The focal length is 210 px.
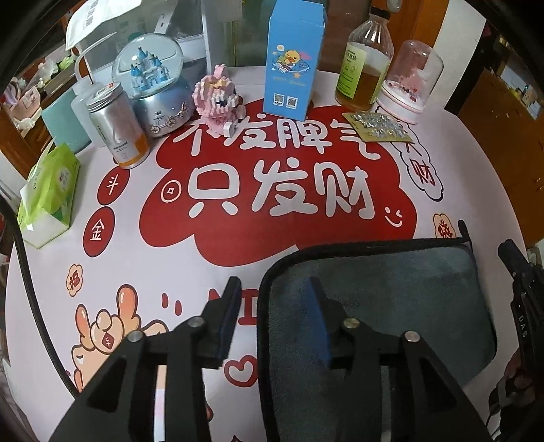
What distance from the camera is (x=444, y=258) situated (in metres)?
0.185

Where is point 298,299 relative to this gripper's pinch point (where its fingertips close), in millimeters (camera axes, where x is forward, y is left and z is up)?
(34, -22, -21)

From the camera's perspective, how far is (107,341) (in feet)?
0.459

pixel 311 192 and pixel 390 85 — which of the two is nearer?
pixel 311 192

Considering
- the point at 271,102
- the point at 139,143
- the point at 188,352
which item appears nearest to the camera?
the point at 188,352

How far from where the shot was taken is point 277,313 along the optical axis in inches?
6.18

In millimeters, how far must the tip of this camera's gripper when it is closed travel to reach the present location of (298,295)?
46

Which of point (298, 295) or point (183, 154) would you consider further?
point (183, 154)

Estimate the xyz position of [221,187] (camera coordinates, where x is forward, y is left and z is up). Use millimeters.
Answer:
(217, 53, 46)

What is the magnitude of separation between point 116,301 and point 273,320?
15.8 cm

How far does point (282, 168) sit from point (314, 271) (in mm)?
123

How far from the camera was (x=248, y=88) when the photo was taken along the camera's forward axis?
31.1 cm

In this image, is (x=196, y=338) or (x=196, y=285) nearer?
(x=196, y=338)

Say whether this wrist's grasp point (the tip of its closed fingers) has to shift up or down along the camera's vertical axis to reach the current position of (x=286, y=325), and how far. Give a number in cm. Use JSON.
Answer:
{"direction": "down", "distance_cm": 4.0}

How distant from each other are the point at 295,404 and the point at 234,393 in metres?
0.052

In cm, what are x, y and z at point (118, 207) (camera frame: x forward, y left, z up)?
(20.2, 18.3, 2.8)

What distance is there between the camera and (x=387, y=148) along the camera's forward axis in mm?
265

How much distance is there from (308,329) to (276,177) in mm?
157

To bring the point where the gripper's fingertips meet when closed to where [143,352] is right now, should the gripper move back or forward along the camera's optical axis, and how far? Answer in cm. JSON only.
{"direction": "back", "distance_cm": 7.2}

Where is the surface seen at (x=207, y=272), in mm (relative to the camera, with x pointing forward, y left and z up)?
(179, 57, -37)

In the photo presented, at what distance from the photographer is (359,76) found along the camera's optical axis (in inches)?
9.19

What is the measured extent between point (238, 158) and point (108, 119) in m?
0.168

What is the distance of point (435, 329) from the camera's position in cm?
15.3

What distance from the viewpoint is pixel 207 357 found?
0.065 metres

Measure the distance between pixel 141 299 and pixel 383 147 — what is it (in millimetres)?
361

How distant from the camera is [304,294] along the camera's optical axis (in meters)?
0.167

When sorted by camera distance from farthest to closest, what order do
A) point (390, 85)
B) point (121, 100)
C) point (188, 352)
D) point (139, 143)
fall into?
point (390, 85) → point (139, 143) → point (121, 100) → point (188, 352)
